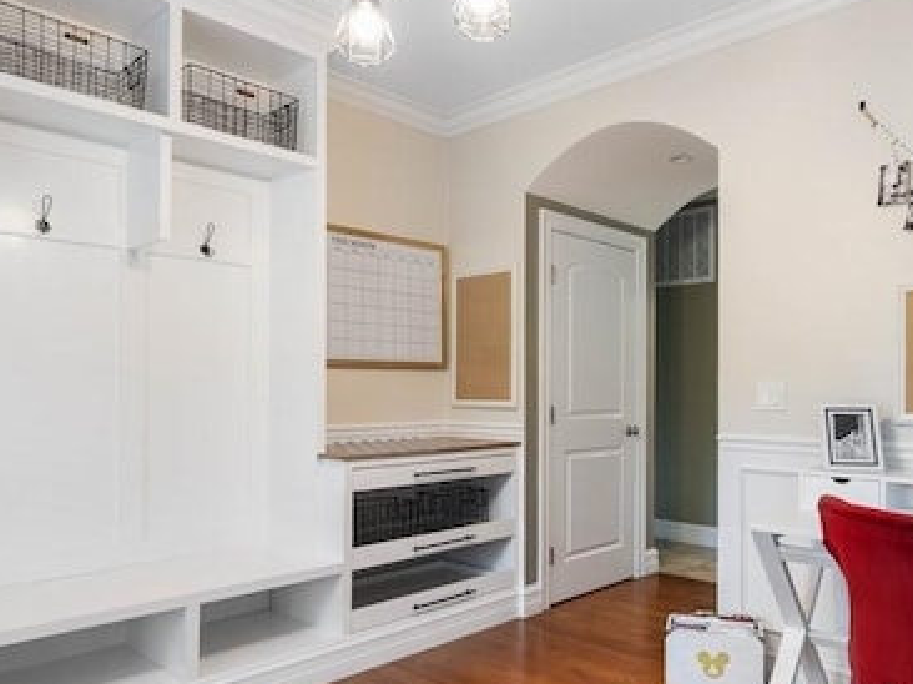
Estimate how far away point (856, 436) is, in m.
2.604
